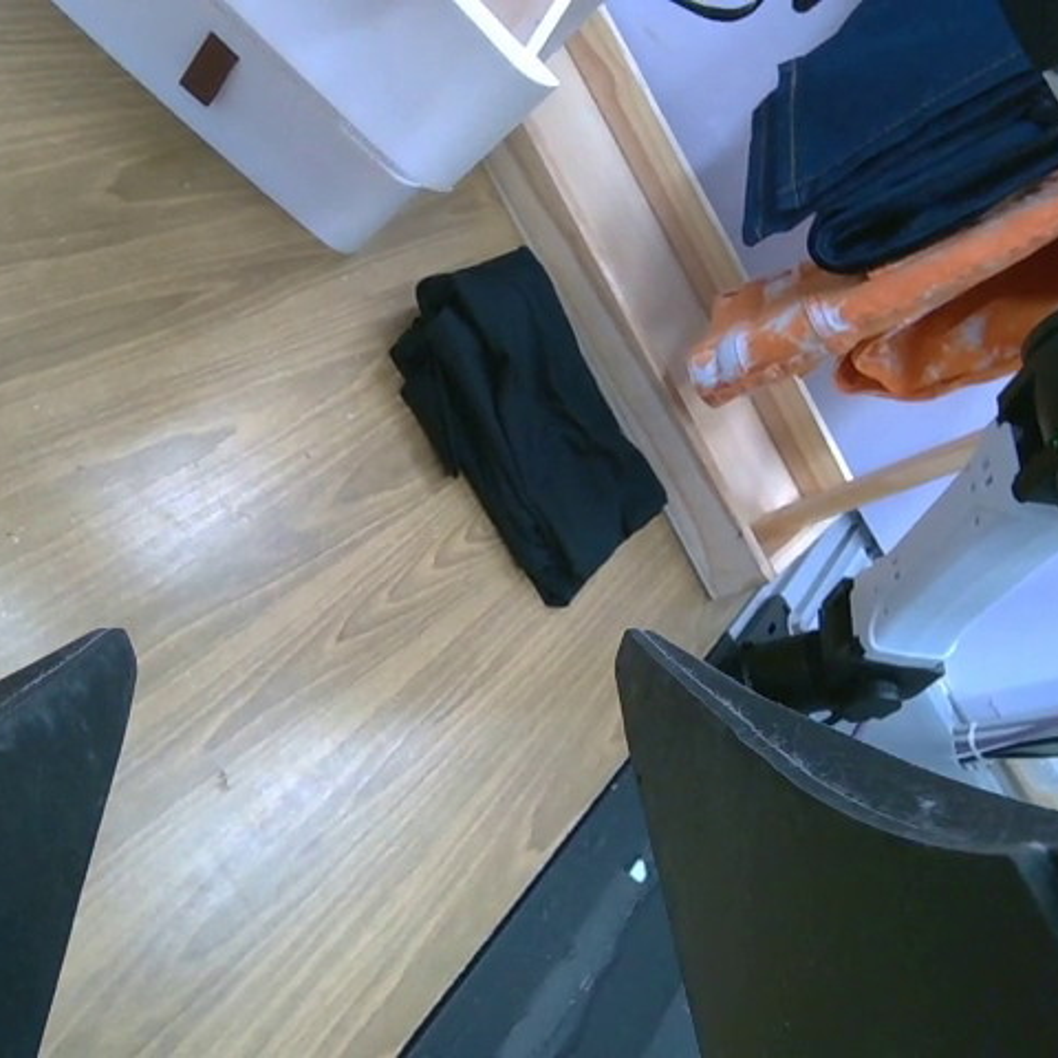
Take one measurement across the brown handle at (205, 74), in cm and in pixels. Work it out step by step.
Actual span: about 3.4 cm
Edges: (193, 96), (224, 45)
Span in the image = sqrt((224 - 193)^2 + (96 - 45)^2) = 60 px
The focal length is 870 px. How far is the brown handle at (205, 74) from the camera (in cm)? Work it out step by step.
Depth = focal length * actual span / span in the image = 870 * 3.4 / 60 = 49.3 cm
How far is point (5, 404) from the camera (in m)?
0.409
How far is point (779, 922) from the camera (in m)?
0.086
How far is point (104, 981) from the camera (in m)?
0.357
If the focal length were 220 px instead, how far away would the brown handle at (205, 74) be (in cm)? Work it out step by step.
Depth = focal length * actual span / span in the image = 220 * 3.4 / 60 = 12.5 cm
